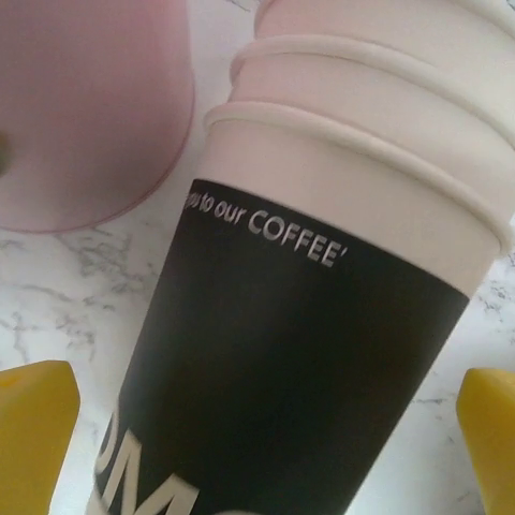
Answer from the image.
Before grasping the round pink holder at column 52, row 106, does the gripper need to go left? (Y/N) Y.
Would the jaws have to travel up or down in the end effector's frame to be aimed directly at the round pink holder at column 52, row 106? Up.
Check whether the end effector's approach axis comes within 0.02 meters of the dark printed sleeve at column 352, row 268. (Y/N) N.
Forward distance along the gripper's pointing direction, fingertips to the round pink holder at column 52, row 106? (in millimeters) 5 millimeters.
